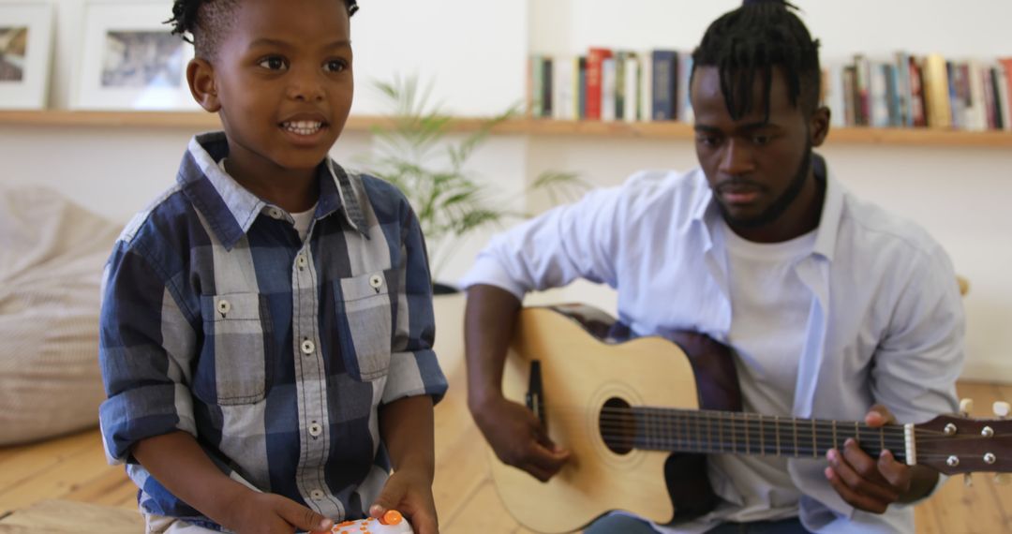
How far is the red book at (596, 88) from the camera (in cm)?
381.6
